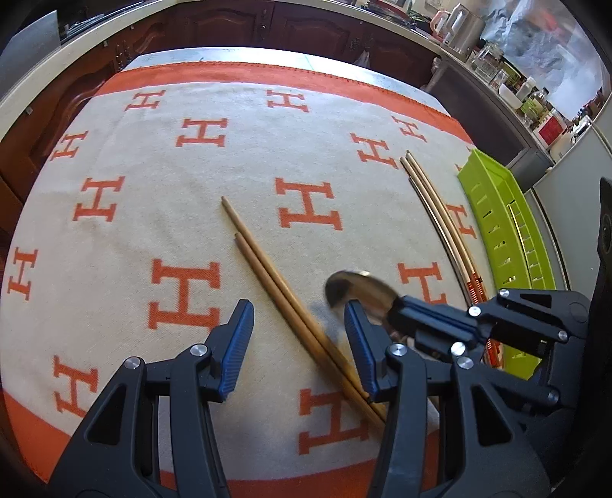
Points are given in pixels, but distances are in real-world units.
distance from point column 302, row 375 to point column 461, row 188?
Straight line: 28.4 cm.
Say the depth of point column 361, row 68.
Roughly 37.3 cm.
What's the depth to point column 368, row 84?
That's 32.0 cm.
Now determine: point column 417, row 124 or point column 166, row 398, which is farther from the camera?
Point column 417, row 124 sits farther back.
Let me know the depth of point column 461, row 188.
Roughly 24.9 cm from the viewpoint.
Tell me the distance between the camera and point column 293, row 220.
Estimated at 16.7 cm.
